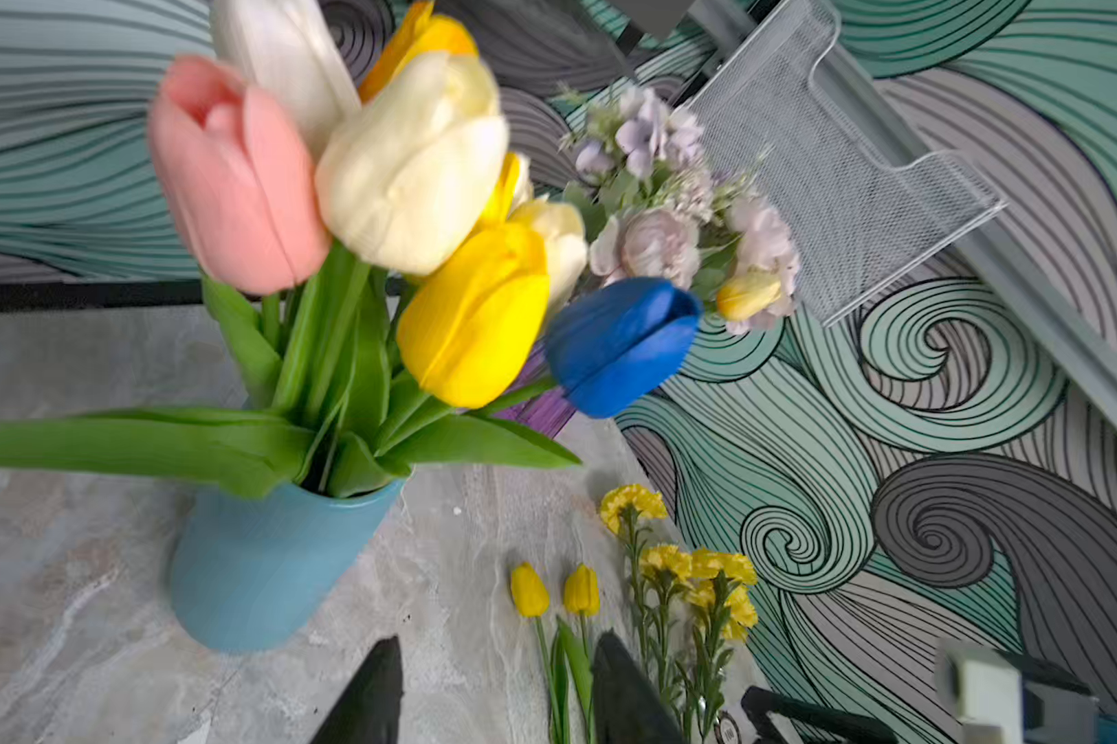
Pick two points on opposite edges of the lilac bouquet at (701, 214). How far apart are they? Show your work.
Actual size ≈ 18.3 cm
Edge pixels: (576, 167), (796, 251)
Size in the image = √((796 − 576)² + (251 − 167)²) = 235 px
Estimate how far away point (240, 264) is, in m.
0.10
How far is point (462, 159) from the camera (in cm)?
9.3
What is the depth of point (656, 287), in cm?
12.0
